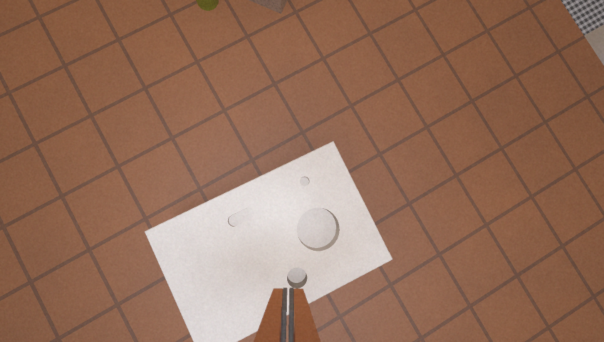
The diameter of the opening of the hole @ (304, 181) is 6 mm.
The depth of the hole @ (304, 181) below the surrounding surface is 4 mm.
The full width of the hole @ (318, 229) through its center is 25 mm.
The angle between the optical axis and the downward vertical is 7 deg.
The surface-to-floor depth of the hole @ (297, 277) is 12 mm.
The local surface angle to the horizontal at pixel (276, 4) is 90 deg.
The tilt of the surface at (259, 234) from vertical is 90 deg.
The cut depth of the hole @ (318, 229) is 12 mm.
